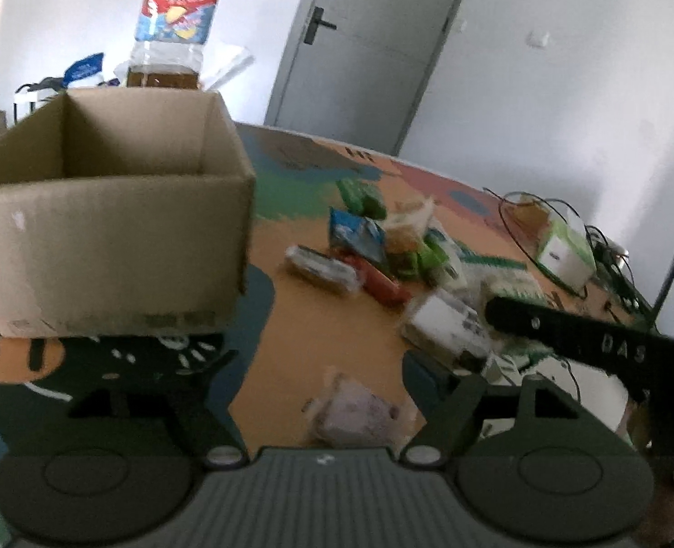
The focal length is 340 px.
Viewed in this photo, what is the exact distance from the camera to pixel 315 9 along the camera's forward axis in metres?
1.42

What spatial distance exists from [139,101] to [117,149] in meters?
0.05

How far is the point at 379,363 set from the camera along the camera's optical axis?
0.22m

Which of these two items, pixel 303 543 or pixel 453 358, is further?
pixel 453 358

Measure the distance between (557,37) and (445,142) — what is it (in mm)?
843

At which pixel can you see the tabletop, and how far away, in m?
(323,323), 0.234 m

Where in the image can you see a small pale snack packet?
(357, 416)

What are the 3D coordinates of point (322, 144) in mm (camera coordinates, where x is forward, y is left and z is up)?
(563, 25, 226)

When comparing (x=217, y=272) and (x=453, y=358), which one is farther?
(x=453, y=358)

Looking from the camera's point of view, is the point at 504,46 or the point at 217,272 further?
the point at 504,46

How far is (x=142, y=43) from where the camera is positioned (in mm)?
320

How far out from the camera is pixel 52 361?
0.439 ft

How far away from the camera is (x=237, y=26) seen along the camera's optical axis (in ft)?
4.61

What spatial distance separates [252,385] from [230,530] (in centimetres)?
14.3

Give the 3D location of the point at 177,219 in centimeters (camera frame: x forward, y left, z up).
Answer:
(12.0, 6.2, 2.1)

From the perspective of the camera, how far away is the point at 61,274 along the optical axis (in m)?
0.11

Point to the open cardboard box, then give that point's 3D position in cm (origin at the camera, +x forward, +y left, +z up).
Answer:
[105,227], at (10.9, 9.0, 1.8)

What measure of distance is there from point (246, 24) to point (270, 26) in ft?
0.44

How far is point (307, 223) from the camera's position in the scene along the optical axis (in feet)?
1.09

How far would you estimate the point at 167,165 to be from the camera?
0.908ft
